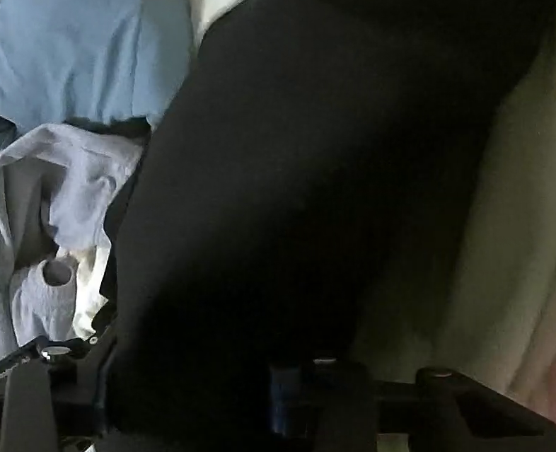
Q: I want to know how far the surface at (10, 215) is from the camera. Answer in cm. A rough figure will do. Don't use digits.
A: Sixty-five centimetres.
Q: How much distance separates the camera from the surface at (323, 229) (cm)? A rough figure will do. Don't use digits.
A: Ten centimetres.
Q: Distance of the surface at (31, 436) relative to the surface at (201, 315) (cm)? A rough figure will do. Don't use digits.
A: Four centimetres.
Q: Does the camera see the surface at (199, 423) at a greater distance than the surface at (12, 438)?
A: Yes.
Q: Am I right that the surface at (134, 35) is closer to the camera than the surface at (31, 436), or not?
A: No.
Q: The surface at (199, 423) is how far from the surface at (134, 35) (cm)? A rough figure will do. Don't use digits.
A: Fifty-three centimetres.
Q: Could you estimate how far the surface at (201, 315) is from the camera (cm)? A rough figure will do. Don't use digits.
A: Ten centimetres.
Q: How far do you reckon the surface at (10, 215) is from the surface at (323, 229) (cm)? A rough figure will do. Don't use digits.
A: Sixty-six centimetres.
